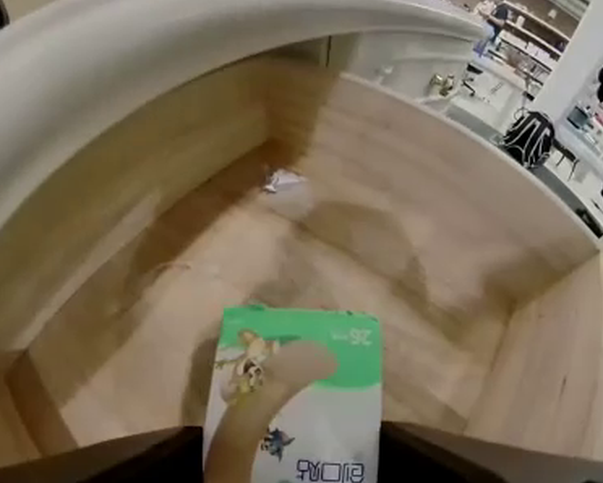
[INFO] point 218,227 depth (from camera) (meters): 0.164
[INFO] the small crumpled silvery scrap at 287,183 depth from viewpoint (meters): 0.189
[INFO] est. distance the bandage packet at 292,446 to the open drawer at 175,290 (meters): 0.112
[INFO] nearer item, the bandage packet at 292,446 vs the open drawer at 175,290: bandage packet
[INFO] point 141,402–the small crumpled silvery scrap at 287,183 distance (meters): 0.176
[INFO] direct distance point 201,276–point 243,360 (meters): 0.079
